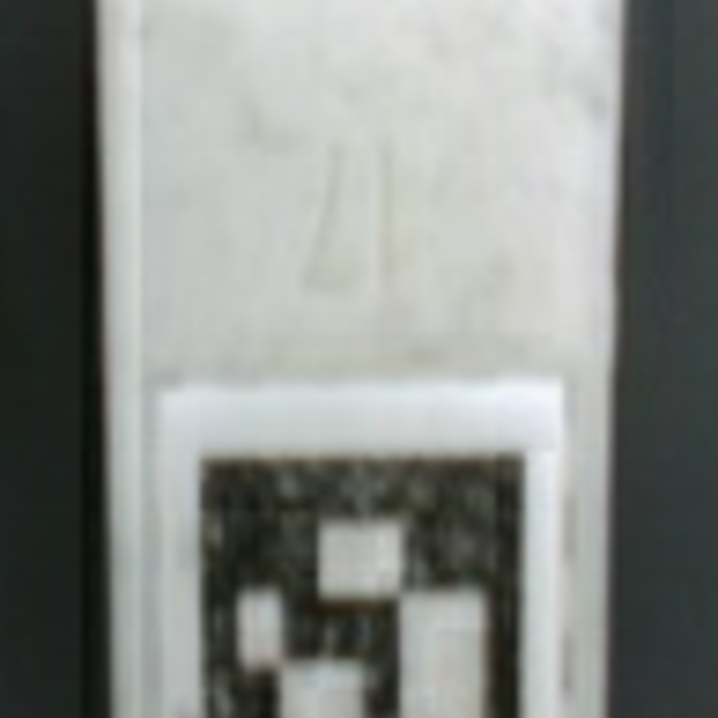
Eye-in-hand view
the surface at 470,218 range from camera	7.3 centimetres
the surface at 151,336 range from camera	7.2 centimetres
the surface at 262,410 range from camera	7.3 centimetres
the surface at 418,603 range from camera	7.4 centimetres
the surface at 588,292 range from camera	7.4 centimetres
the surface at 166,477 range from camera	7.3 centimetres
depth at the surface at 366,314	7.3 centimetres
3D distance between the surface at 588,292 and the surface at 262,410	2.1 centimetres
